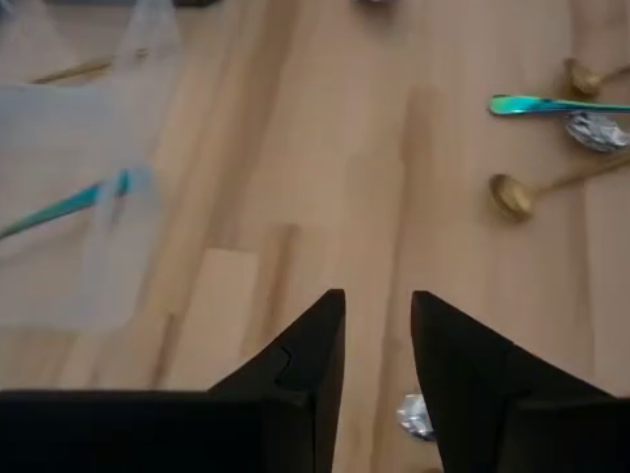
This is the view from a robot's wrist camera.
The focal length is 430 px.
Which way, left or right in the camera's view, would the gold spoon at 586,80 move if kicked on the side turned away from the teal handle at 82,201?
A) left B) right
A)
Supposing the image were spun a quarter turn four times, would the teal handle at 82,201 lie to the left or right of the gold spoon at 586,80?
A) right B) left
B)
